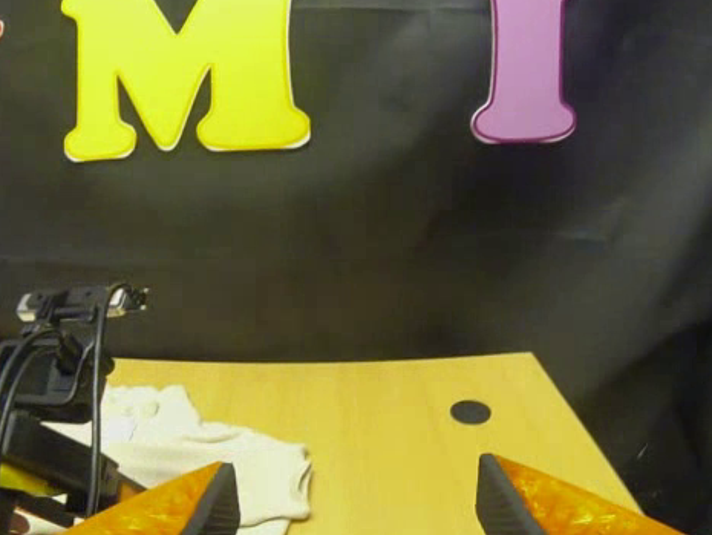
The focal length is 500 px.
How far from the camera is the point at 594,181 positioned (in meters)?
0.686

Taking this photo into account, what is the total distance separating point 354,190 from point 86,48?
0.471m

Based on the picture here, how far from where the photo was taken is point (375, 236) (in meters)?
0.711

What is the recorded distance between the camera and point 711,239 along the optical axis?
2.284 feet

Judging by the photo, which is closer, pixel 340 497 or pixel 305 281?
pixel 340 497

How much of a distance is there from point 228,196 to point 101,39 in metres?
0.337

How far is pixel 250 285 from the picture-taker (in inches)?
28.81

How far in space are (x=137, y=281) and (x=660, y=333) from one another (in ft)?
3.029

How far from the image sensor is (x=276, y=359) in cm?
78.7

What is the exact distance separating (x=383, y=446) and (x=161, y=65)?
25.40 inches

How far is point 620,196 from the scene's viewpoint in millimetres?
695

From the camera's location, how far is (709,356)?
71.0 centimetres

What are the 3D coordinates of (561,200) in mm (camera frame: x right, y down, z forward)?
(314, -116, 698)

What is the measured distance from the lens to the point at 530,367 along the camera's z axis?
0.737 metres

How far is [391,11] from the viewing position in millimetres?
585

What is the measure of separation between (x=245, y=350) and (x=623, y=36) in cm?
83.0

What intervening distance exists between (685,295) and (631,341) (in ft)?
0.466

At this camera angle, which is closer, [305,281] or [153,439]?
[153,439]

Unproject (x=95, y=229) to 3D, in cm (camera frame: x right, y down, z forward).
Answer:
(-39.9, -6.5, 67.6)

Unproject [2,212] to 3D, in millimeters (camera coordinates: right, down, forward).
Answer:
(-577, -99, 645)

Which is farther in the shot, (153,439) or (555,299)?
(555,299)
